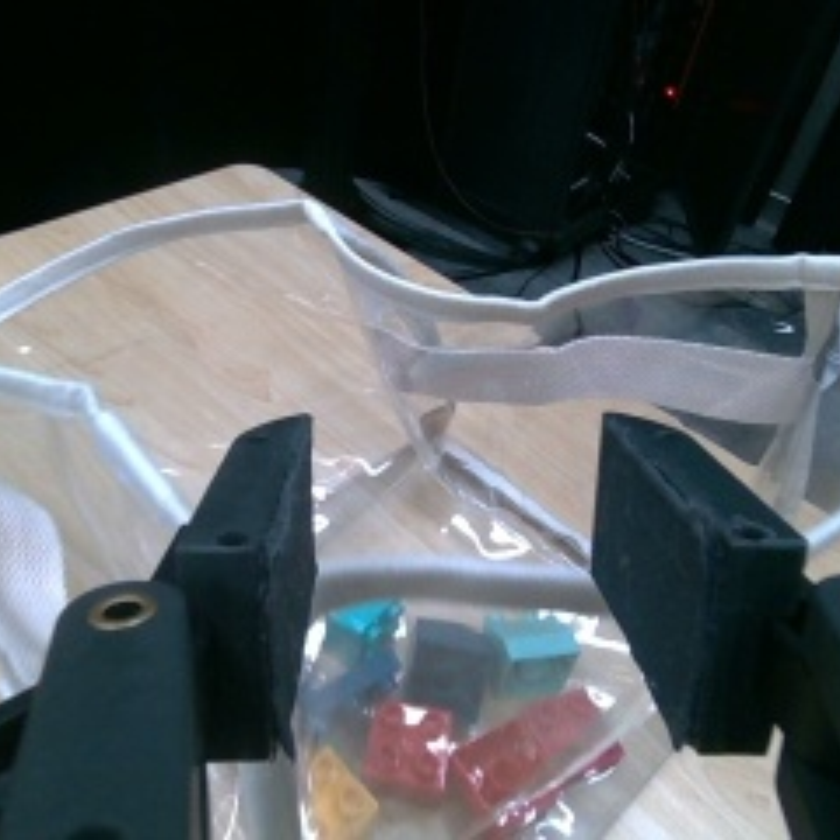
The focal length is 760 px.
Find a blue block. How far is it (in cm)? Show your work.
Pixel: (537, 645)
Endpoints: (498, 656), (575, 656)
Apparent size = 575 - 498 = 77 px
Actual size: about 3.2 cm
Distance = focal length * actual size / apparent size = 760 * 3.2 / 77 = 31.6 cm
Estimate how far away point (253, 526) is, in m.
0.075
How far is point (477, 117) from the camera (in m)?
1.601
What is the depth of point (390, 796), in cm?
28.7
